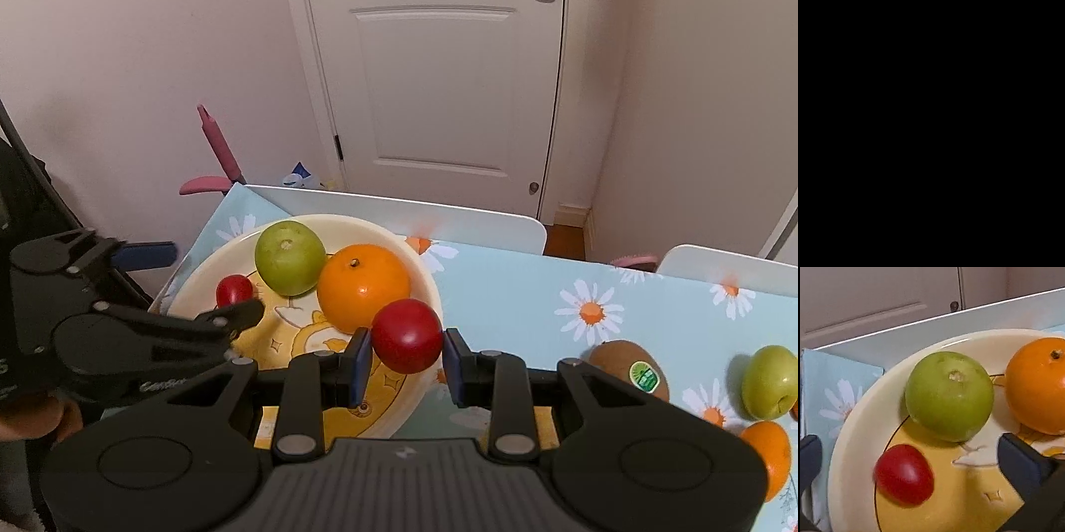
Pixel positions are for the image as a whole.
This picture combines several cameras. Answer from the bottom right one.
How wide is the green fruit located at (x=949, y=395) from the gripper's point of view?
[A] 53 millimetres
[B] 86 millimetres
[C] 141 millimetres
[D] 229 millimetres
A
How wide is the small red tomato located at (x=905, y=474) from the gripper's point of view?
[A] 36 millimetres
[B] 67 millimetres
A
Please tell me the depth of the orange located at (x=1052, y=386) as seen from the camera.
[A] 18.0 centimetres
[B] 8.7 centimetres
A
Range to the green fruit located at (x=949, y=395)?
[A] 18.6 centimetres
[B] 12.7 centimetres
A
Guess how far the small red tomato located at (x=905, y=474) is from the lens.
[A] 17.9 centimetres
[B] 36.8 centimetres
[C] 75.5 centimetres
A
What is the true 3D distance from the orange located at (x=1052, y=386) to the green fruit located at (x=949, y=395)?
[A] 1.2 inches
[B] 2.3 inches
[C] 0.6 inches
B
